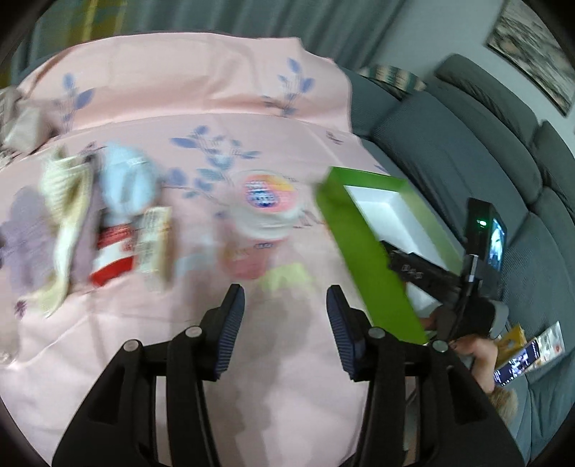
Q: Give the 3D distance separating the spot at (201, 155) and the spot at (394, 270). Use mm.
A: 333 mm
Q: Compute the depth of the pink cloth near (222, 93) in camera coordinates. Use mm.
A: 453 mm
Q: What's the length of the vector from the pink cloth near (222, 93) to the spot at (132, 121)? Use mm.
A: 233 mm
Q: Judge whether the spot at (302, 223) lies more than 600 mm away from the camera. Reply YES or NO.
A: NO
